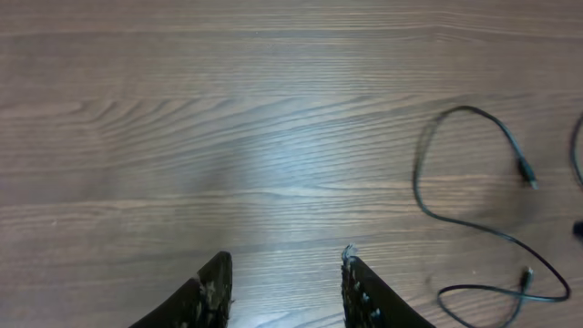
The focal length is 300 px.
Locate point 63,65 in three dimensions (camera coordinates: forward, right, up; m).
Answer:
(0.361, -0.282, 0.122)

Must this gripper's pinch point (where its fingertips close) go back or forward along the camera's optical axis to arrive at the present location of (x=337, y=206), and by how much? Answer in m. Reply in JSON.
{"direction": "forward", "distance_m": 0.307}

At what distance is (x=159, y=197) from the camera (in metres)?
0.370

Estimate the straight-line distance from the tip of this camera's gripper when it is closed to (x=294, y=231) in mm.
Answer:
302

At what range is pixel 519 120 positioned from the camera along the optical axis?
1.472 ft

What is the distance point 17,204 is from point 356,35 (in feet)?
1.575

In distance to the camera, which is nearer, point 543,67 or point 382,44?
point 382,44

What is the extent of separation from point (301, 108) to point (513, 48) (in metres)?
0.350

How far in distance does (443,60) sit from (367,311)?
460mm

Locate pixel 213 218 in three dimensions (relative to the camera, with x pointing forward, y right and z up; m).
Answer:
(0.378, -0.101, -0.069)

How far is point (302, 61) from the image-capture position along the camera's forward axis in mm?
404

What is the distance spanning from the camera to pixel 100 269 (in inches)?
14.02

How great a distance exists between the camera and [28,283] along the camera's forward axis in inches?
13.55

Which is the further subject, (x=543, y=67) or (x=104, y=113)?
(x=543, y=67)

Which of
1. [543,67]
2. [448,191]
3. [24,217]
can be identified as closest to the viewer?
[24,217]

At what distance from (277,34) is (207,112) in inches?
5.62

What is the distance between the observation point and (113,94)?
1.205 ft

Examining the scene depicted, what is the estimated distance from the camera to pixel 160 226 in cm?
36.8

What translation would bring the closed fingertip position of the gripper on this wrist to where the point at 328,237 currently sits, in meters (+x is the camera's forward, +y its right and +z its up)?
(0.303, 0.049, -0.064)

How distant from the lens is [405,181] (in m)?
0.418

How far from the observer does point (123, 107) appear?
0.368m

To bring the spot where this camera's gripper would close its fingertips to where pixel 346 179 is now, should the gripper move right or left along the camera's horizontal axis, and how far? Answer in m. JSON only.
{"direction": "right", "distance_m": 0.075}

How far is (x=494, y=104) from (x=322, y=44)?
0.905 feet

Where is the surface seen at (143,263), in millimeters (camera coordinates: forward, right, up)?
(363, -184, -123)

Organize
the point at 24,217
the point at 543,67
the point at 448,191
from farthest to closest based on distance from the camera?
the point at 543,67, the point at 448,191, the point at 24,217

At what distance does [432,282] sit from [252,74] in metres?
0.383

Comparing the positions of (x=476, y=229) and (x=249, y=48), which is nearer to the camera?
(x=249, y=48)
